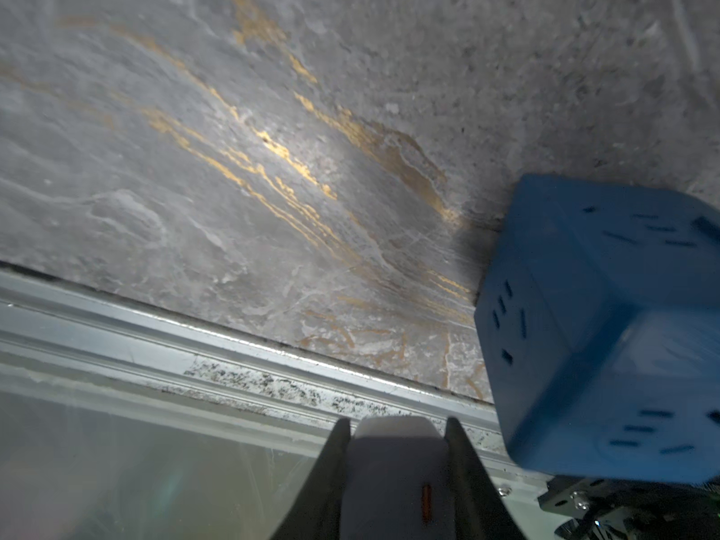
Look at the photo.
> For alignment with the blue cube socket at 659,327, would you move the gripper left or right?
Going by the photo, right.
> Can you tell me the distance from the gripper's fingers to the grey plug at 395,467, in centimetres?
Close to 1.8 centimetres.
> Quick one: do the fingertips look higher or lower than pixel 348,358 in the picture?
In the picture, the fingertips appear lower than pixel 348,358.
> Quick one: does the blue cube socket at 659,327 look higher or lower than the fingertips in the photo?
In the photo, the blue cube socket at 659,327 appears higher than the fingertips.
